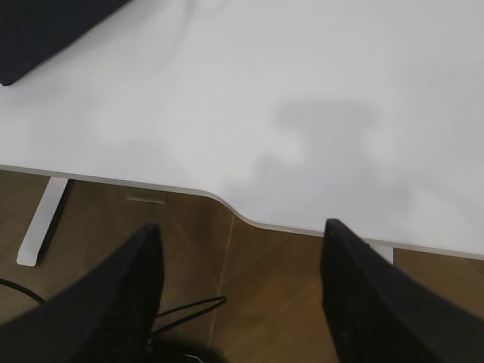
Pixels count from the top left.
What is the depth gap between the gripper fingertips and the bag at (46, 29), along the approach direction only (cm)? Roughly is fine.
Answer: 36 centimeters.
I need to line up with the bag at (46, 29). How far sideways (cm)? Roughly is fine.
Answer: Left by 22 centimeters.
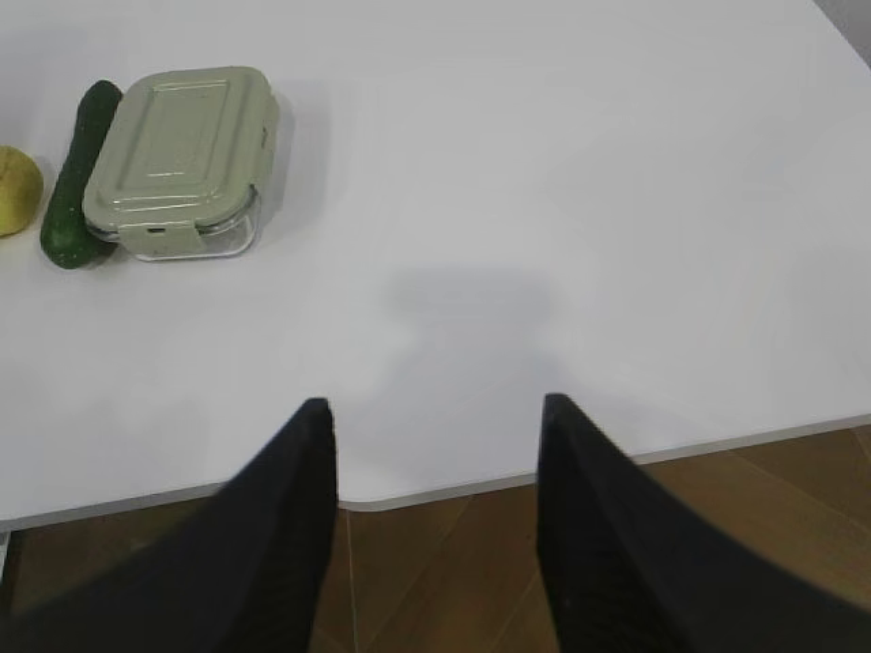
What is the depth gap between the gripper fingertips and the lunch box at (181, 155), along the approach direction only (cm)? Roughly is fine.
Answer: 31 centimeters.
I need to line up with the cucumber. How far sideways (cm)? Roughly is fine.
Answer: Left by 22 centimeters.
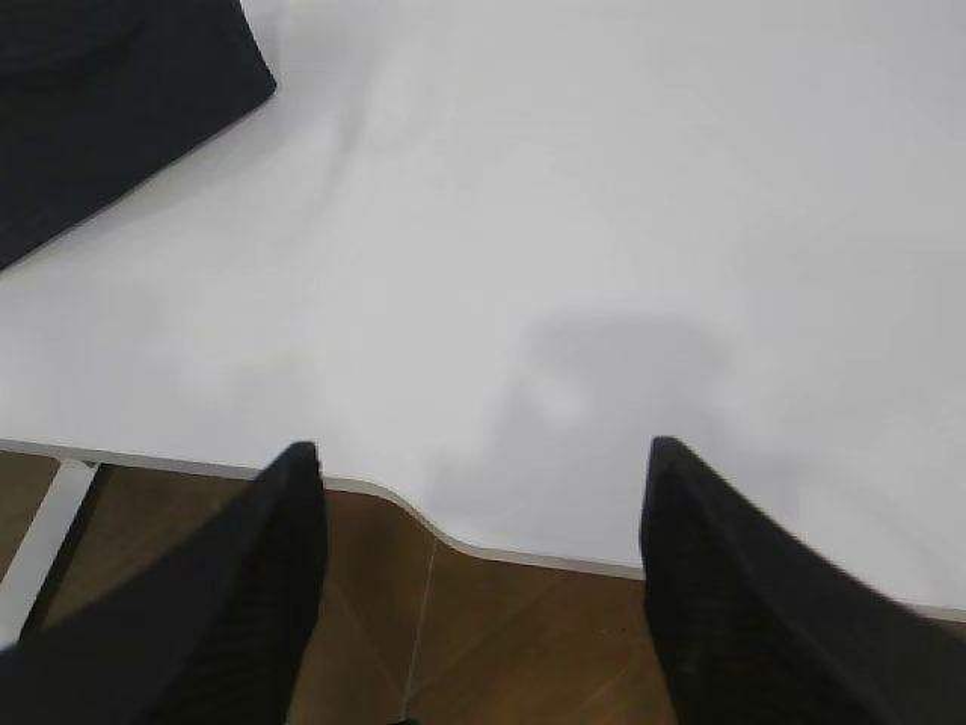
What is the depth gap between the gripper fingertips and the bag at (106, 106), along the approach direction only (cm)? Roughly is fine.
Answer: 36 centimeters.
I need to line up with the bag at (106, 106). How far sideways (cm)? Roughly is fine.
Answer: Left by 21 centimeters.
